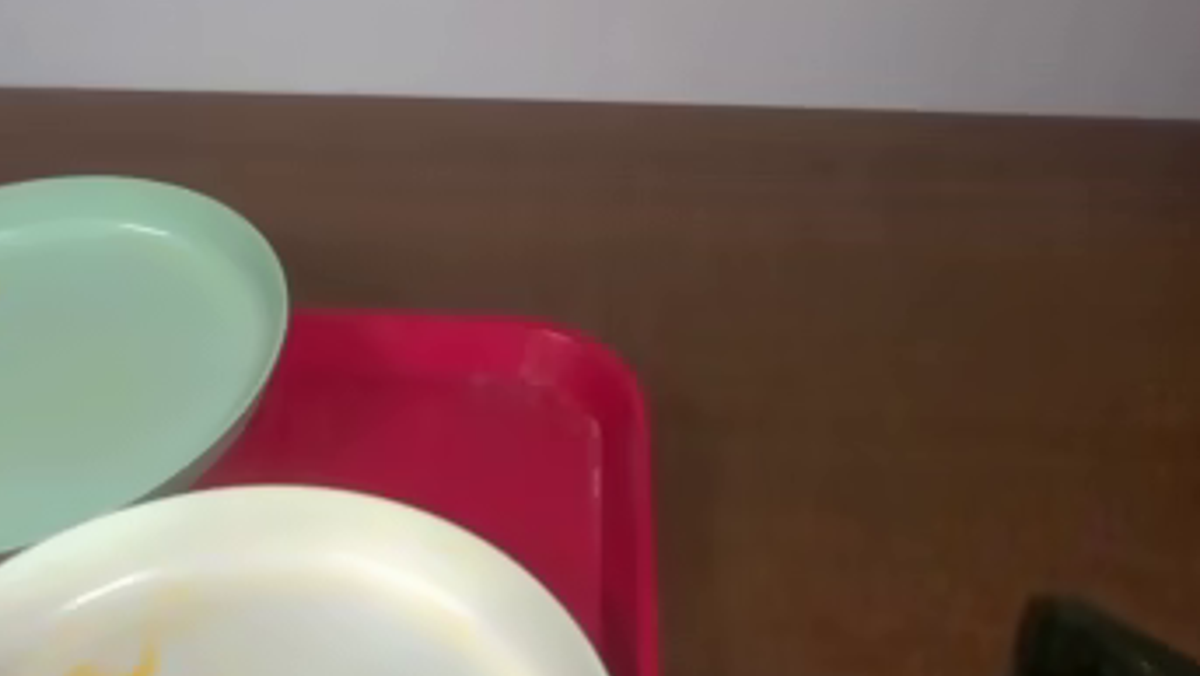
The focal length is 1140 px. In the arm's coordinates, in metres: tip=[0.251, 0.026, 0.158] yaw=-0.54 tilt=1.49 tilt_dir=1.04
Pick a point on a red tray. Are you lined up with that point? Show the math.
Red tray: pixel (474, 418)
Where the gripper would land, going straight down: below the picture
Gap right in the picture ≈ -0.002 m
Gap up in the picture ≈ 0.243 m
Picture right, in the arm's axes = (cos(yaw), sin(yaw)) = (cos(-0.54), sin(-0.54)) = (0.858, -0.514)
Picture up, in the arm's axes = (-sin(yaw), cos(yaw)) = (0.514, 0.858)
Move = gap right × picture right + gap up × picture up = -0.002 × (0.858, -0.514) + 0.243 × (0.514, 0.858) = (0.123, 0.210) m
New position = tip + move = (0.251, 0.026) + (0.123, 0.210) = (0.374, 0.236) m
Length of the move = √(0.123² + 0.210²) = 0.243 m
Lined up (within 0.02 m)? 0.243 ≥ 0.02, so no
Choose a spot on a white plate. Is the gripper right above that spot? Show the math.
White plate: pixel (264, 674)
Where the gripper would land, going straight down: below the picture
Gap right in the picture ≈ -0.057 m
Gap up in the picture ≈ 0.134 m
Picture right, in the arm's axes = (cos(yaw), sin(yaw)) = (cos(-0.54), sin(-0.54)) = (0.858, -0.514)
Picture up, in the arm's axes = (-sin(yaw), cos(yaw)) = (0.514, 0.858)
Move = gap right × picture right + gap up × picture up = -0.057 × (0.858, -0.514) + 0.134 × (0.514, 0.858) = (0.020, 0.144) m
New position = tip + move = (0.251, 0.026) + (0.020, 0.144) = (0.271, 0.170) m
Length of the move = √(0.020² + 0.144²) = 0.145 m
Lined up (within 0.02 m)? 0.145 ≥ 0.02, so no
